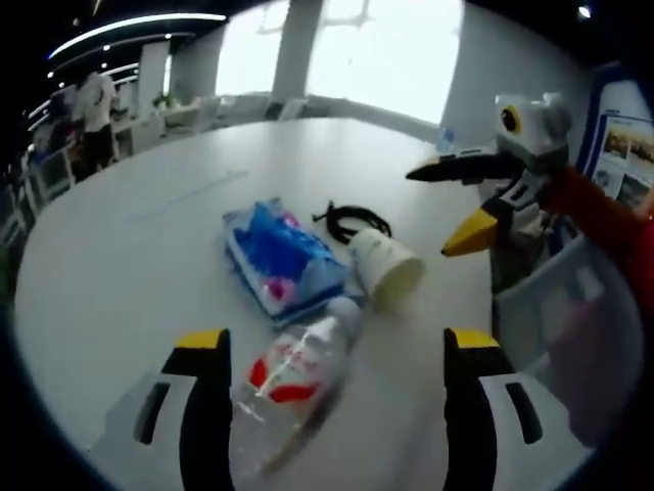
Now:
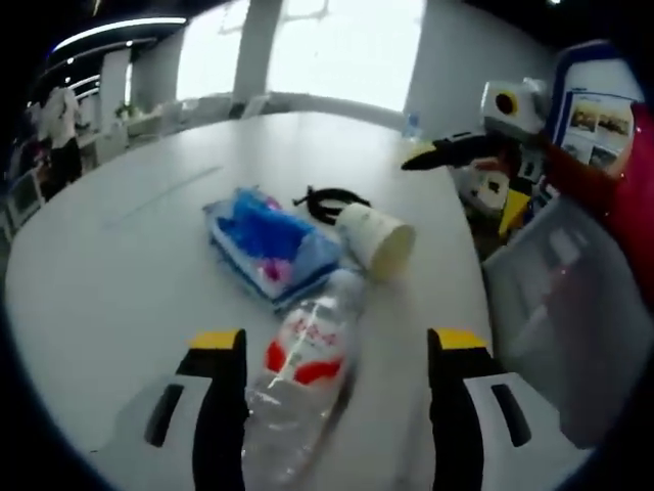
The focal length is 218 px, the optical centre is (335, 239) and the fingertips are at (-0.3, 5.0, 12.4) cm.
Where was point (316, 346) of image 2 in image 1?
[297, 370]
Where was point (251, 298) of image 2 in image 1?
[255, 312]
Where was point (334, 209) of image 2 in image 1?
[350, 230]
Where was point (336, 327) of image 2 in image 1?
[320, 356]
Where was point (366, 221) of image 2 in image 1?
[376, 248]
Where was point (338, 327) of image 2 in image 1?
[322, 356]
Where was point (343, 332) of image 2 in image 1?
[326, 362]
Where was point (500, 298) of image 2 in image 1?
[508, 335]
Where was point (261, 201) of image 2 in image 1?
[277, 216]
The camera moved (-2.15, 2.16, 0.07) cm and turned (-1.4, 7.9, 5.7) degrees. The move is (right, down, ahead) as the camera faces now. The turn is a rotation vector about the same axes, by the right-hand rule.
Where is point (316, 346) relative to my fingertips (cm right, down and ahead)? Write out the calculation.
Same point in image 1: (297, 370)
Lens distortion: large, but it mostly cancels out here
With the camera's turn undone = (297, 370) rotated by (1.4, -7.9, -5.7) degrees = (279, 371)
Shift in x = 279 - 316 = -37 px
Pixels from centre = 279 - 335 = -56 px
Depth = (focal length × move right - pixels from centre × move ahead) / shift = (218 × (-2.15) - (-56) × 0.07) / (-37) = (-468.7 - (-3.92)) / (-37) = -464.78 / (-37) = 12.6 cm
Right of the camera ≈ -1.2 cm
Down from the camera ≈ 6.8 cm
From the fingertips = (right, down, depth) - fingertips = (-1.2, 6.8, 12.6) - (-0.3, 5.0, 12.4) = (-0.9, 1.8, 0.2) cm
Between the fingers? maybe
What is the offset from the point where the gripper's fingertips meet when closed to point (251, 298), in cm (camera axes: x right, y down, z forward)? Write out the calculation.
Same point in image 1: (255, 312)
Lens distortion: small
With the camera's turn undone = (255, 312) rotated by (1.4, -7.9, -5.7) degrees = (228, 320)
Shift in x = 228 - 251 = -23 px
Pixels from centre = 228 - 335 = -107 px
Depth = (focal length × move right - pixels from centre × move ahead) / shift = (218 × (-2.15) - (-107) × 0.07) / (-23) = (-468.7 - (-7.49)) / (-23) = -461.21 / (-23) = 20.1 cm
Right of the camera ≈ -8.4 cm
Down from the camera ≈ 5.9 cm
From the fingertips = (right, down, depth) - fingertips = (-8.4, 5.9, 20.1) - (-0.3, 5.0, 12.4) = (-8.1, 0.9, 7.7) cm
Between the fingers? no
